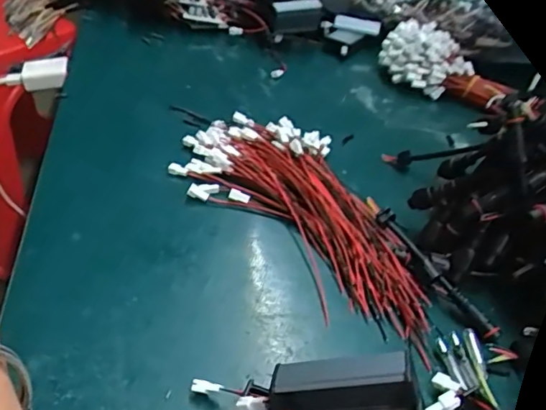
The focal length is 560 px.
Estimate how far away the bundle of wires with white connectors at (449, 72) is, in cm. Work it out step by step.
Opposite edges: (393, 29), (488, 109)
Physical span ~ 11.6 cm
Span in pixels = sqrt((488 - 393)**2 + (109 - 29)**2) = 124 px
Depth = focal length * physical span / span in pixels = 560 * 11.6 / 124 = 52.4 cm
